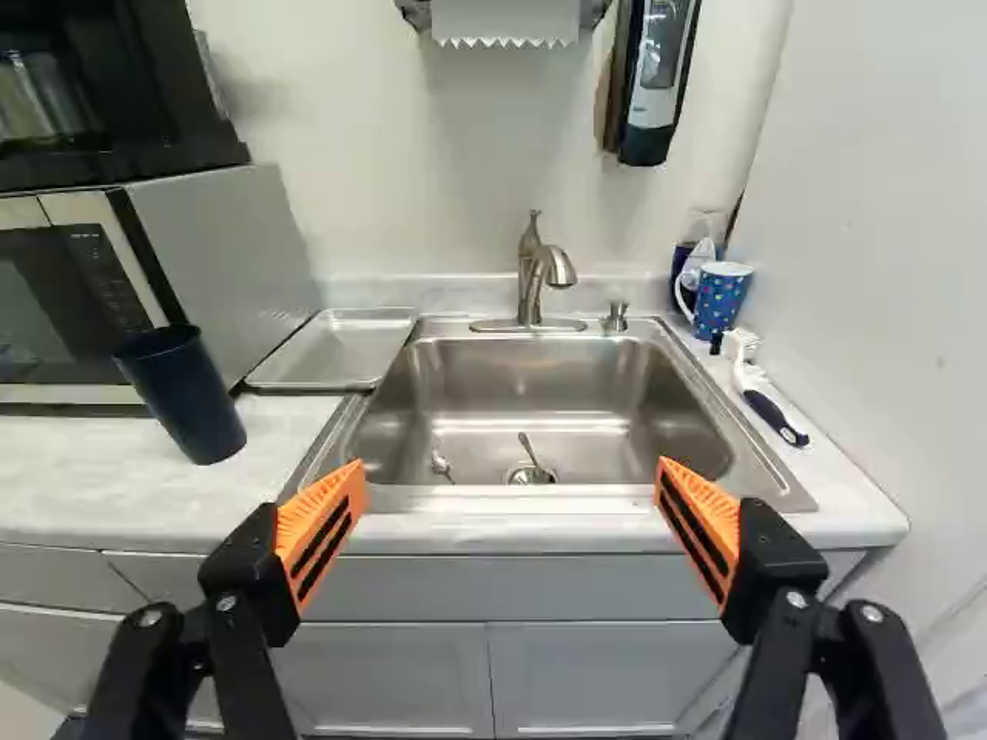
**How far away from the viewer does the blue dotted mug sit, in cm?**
approximately 64.7 cm

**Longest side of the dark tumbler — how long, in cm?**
approximately 17.2 cm

